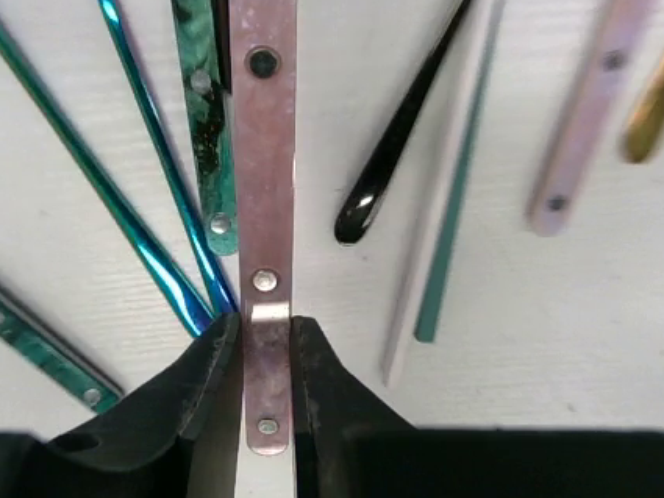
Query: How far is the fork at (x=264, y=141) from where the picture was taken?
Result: 4.7 in
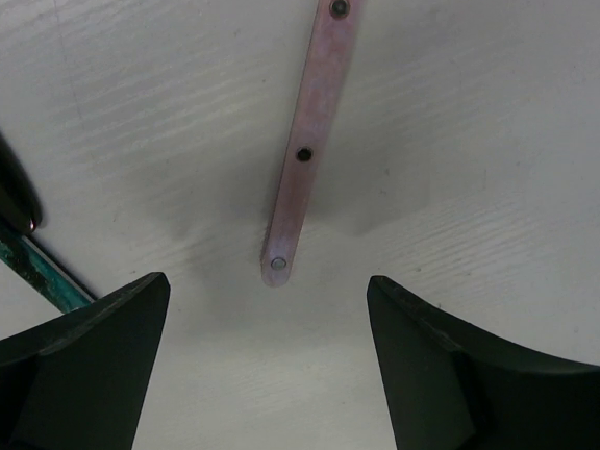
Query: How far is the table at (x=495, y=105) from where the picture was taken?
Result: 5.7 in
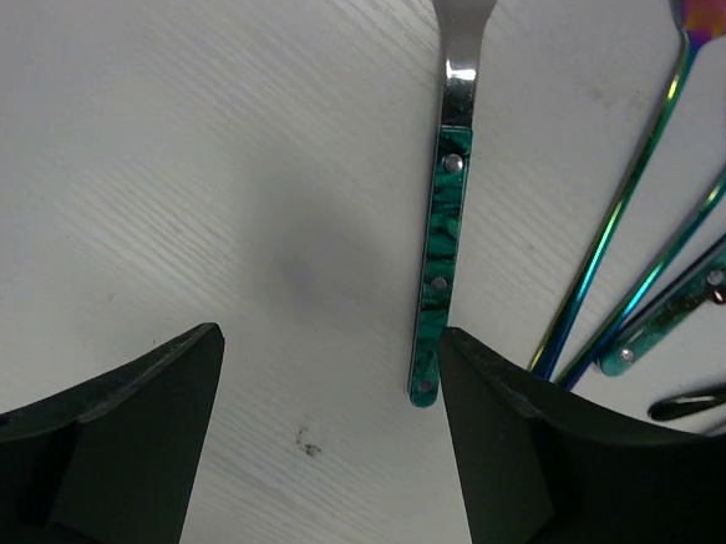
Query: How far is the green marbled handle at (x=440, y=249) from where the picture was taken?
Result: 7.1 in
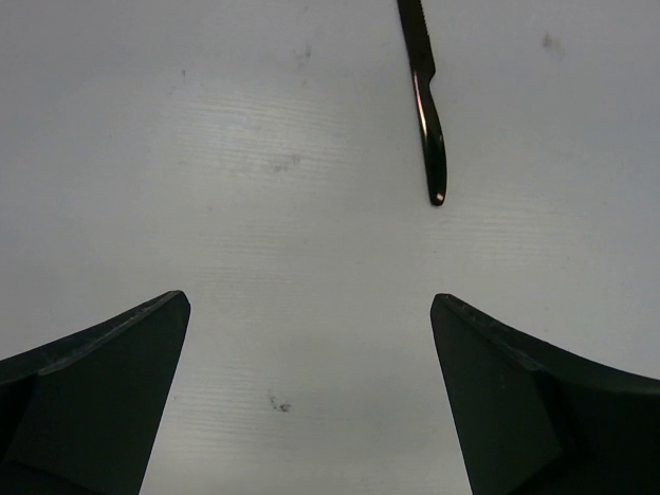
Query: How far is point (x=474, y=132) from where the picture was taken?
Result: 12.8 in
